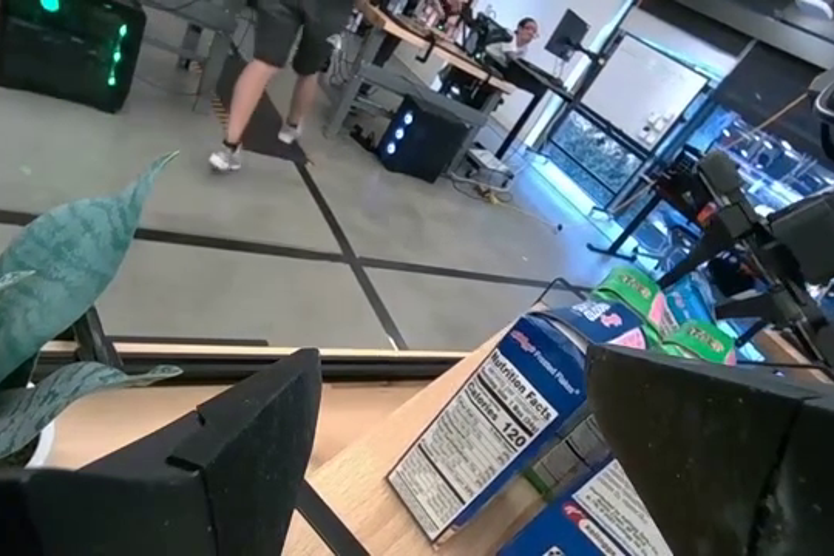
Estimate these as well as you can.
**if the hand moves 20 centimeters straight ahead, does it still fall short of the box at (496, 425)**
no

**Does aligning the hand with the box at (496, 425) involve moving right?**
yes

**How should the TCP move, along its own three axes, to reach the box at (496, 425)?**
2.8 centimeters to the right / 7.5 centimeters down / 8.3 centimeters forward

